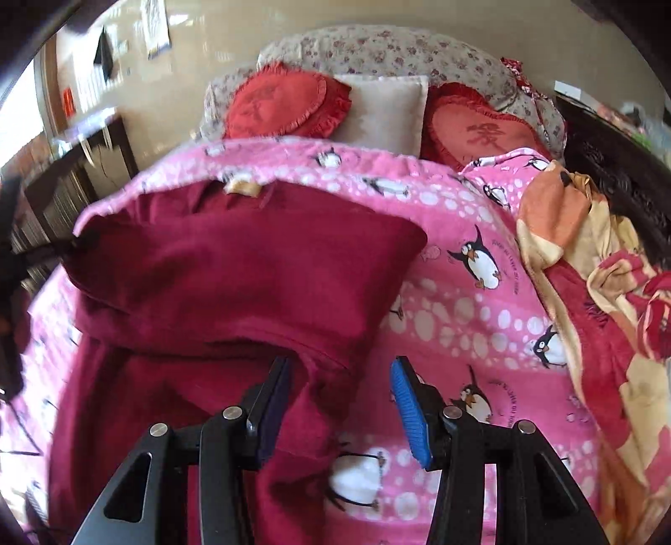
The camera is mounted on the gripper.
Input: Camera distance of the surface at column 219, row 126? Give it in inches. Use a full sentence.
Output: The surface at column 219, row 126 is at a depth of 29.0 in.
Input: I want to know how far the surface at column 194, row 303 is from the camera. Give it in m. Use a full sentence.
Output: The estimated depth of the surface at column 194, row 303 from the camera is 0.186 m.
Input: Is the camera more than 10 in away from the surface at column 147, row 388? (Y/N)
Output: N
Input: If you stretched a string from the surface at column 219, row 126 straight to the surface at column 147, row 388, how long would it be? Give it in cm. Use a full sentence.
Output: The direct distance between the surface at column 219, row 126 and the surface at column 147, row 388 works out to 95.7 cm.
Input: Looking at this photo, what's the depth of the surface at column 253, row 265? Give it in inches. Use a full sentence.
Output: The depth of the surface at column 253, row 265 is 7.5 in.
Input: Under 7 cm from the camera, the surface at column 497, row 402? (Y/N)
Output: N
